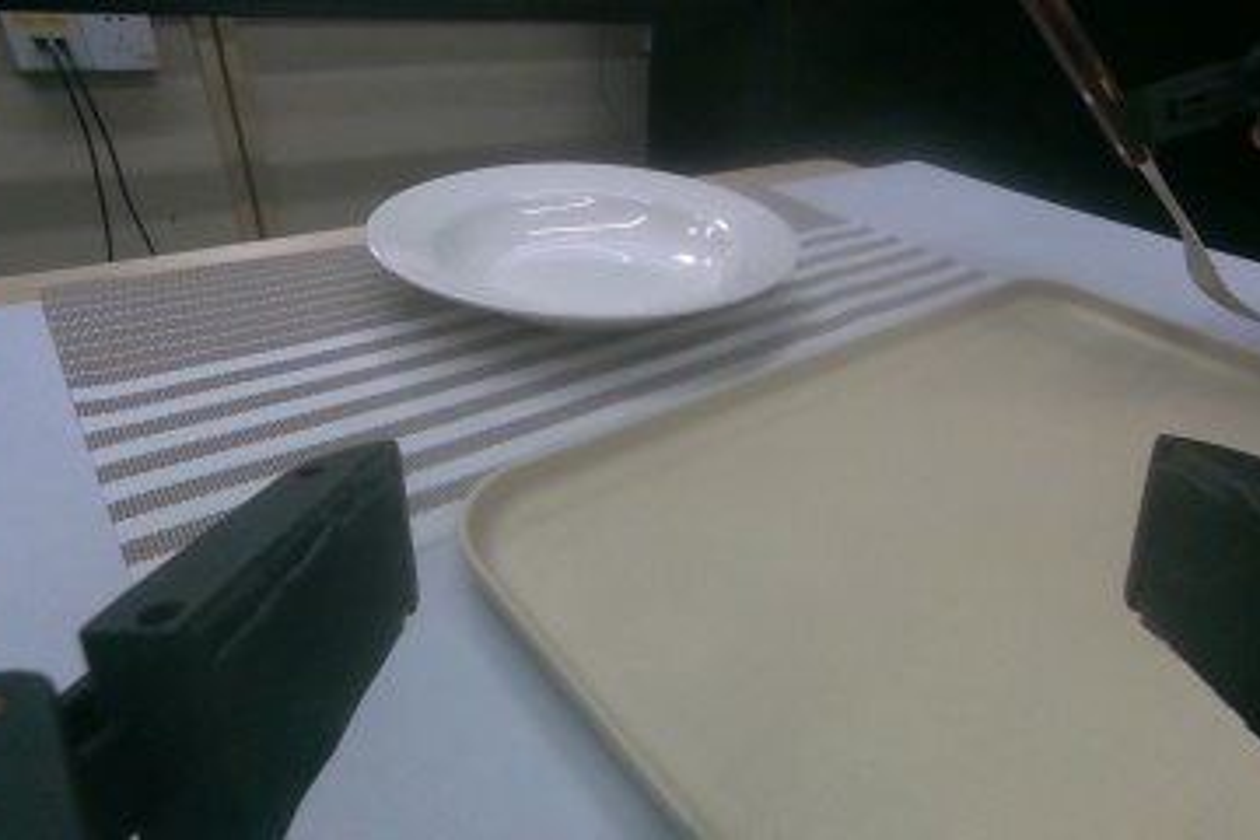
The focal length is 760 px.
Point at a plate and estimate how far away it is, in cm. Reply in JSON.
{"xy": [554, 243], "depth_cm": 43.2}
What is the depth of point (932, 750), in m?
0.186
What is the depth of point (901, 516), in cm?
26.3
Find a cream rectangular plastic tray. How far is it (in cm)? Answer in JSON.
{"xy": [803, 572], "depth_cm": 23.6}
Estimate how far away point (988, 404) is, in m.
0.333
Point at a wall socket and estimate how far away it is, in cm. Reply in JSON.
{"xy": [106, 40], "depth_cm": 112.3}
